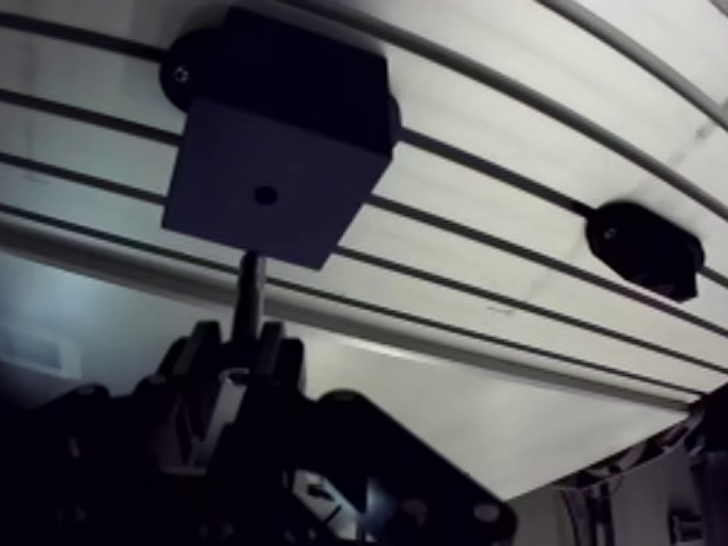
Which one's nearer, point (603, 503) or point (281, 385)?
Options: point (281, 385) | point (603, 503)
point (281, 385)
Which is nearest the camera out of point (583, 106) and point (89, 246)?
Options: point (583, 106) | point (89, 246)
point (583, 106)
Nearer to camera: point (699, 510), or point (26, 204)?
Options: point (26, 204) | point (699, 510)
point (26, 204)
